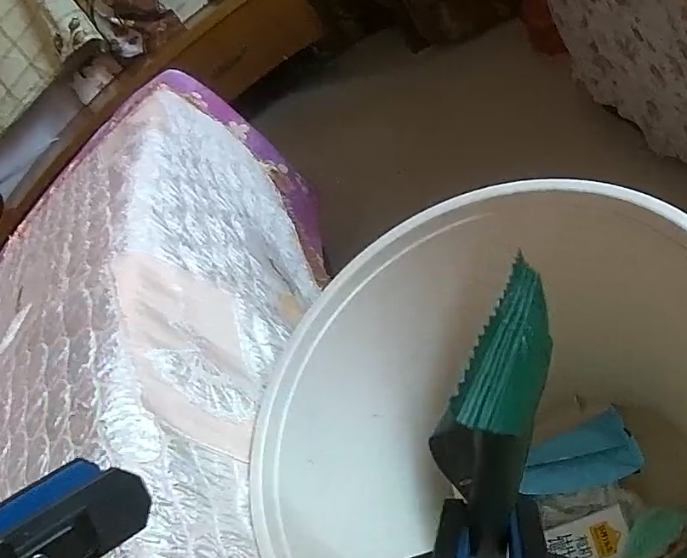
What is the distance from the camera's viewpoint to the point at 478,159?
0.913m

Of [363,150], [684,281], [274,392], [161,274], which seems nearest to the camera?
[684,281]

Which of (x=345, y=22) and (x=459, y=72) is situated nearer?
(x=459, y=72)

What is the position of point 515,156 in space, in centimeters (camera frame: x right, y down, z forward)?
(28.7, -22.2, 86.3)

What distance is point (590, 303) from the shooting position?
0.980 feet

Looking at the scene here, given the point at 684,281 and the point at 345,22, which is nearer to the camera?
the point at 684,281

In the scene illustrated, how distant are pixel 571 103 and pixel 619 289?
0.727 metres

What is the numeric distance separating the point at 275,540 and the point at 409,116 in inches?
41.10

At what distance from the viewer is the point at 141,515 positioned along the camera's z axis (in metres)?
0.127

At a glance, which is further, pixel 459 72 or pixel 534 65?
pixel 459 72

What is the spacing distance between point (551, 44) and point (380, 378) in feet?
3.170

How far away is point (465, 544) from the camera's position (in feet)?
0.290

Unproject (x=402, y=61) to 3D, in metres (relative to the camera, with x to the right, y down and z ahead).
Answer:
(0.128, -0.599, 1.345)

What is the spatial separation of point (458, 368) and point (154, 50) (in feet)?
4.655

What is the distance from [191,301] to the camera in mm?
328

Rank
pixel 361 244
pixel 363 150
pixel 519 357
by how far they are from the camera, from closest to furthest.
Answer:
pixel 519 357 → pixel 361 244 → pixel 363 150

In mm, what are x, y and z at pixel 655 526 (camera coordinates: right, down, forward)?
(209, 167, 280)

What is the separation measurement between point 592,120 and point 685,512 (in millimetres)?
723

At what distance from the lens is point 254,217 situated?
56.1 centimetres

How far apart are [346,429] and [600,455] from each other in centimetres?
20.5

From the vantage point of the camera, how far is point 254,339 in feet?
1.184

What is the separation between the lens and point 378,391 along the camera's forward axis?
338 mm

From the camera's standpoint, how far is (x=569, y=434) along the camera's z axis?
1.257ft
